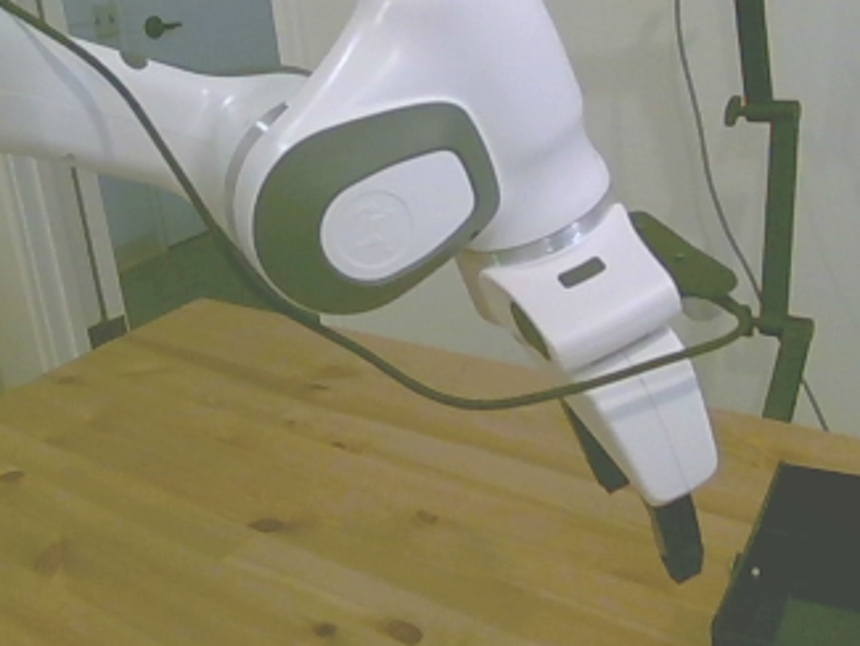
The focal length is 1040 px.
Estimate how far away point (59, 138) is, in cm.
49.8
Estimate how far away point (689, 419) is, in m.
0.457
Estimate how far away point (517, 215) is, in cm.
47.6
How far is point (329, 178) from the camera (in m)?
0.425
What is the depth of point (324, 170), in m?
0.426
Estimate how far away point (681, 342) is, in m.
0.458
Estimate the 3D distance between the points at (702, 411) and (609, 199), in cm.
10.4
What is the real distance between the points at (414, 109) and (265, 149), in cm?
6.6
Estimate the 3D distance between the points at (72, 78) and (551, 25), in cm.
22.5
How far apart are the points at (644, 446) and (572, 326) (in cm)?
6.2
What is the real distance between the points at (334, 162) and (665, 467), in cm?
20.0
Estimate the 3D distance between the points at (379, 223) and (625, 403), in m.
0.135
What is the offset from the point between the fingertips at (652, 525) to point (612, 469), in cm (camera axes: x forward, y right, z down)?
3.2, -1.5, -2.3
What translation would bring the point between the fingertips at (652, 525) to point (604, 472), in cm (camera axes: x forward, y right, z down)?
3.1, -2.0, -2.2
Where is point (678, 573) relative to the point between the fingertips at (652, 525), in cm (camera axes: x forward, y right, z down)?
-5.0, 0.0, 0.9
